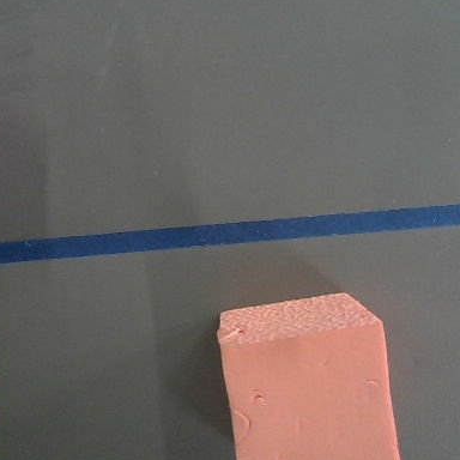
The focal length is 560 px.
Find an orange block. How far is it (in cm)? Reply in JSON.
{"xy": [304, 361], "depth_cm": 19.5}
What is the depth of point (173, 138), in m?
0.259
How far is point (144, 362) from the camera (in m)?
0.255
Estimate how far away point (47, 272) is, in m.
0.255
